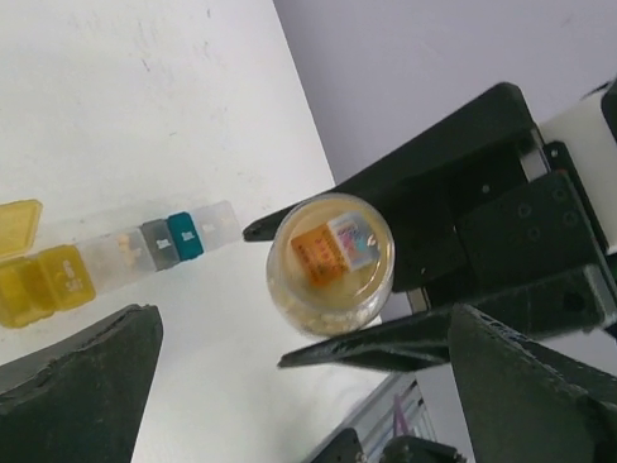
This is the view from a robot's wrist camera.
the yellow lid distance to camera = 28.5 cm
hand lateral shift for the yellow lid = 16.7 cm left
